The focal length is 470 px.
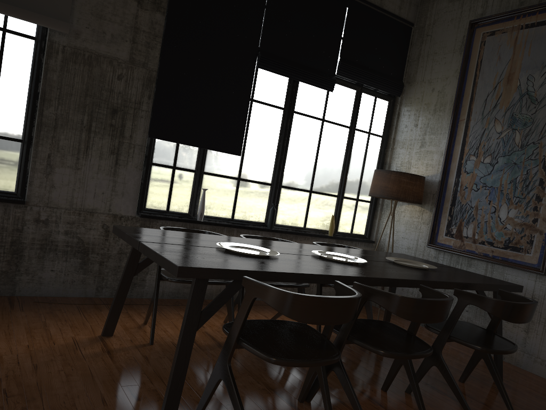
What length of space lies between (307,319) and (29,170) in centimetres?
366

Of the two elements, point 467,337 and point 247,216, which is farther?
point 247,216

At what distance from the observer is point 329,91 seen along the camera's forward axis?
6641mm

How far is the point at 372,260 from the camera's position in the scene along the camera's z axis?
4.75m

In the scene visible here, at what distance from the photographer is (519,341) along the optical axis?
545cm

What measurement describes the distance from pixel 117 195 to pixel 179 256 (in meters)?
2.52

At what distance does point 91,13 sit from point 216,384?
402 centimetres

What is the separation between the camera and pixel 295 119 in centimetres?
653

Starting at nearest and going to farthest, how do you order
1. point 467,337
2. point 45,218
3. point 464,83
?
point 467,337
point 45,218
point 464,83

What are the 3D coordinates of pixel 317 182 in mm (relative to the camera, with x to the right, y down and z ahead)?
(648, -552, 6882)

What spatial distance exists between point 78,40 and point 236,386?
3926mm

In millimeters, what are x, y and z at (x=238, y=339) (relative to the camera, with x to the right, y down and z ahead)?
(-215, 730, 2904)

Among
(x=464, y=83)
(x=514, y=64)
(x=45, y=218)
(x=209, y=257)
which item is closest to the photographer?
(x=209, y=257)

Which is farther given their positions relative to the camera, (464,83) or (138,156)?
(464,83)

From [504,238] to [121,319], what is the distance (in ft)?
14.6

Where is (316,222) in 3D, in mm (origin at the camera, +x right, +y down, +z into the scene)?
(641, 31, 6975)

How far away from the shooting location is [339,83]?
682 centimetres

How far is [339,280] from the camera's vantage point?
3.47 metres

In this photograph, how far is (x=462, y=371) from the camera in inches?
194

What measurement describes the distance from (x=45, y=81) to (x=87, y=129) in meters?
0.61

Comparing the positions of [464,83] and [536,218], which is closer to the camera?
[536,218]

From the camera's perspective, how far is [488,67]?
240 inches

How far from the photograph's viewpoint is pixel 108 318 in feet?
13.7
